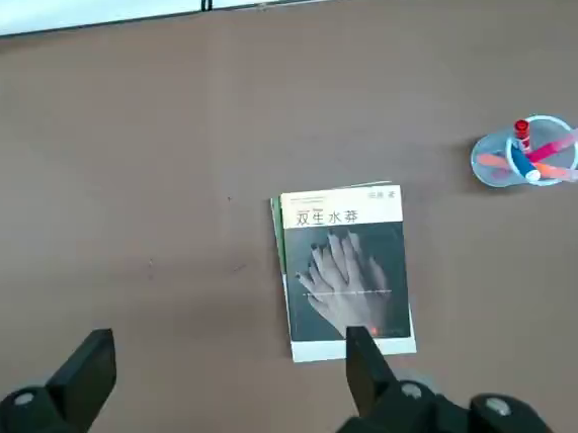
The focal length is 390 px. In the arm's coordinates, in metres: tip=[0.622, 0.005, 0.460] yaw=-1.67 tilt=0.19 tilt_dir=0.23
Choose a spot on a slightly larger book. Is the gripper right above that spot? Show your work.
Slightly larger book: pixel (347, 281)
Where the gripper would land: (270, 246)
Offset right in the picture ≈ 0.109 m
Offset up in the picture ≈ -0.045 m
Picture right, in the arm's axes = (cos(yaw), sin(yaw)) = (cos(-1.67), sin(-1.67)) = (-0.099, -0.995)
Picture up, in the arm's axes = (-sin(yaw), cos(yaw)) = (0.995, -0.099)
Move = offset right · picture right + offset up · picture up = 0.109 · (-0.099, -0.995) + (-0.045) · (0.995, -0.099) = (-0.056, -0.104) m
Goal = tip + move = (0.622, 0.005) + (-0.056, -0.104) = (0.566, -0.099) m
Length of the move = √((-0.056)² + (-0.104)²) = 0.118 m
Lined up (within 0.02 m)? 0.118 ≥ 0.02, so no
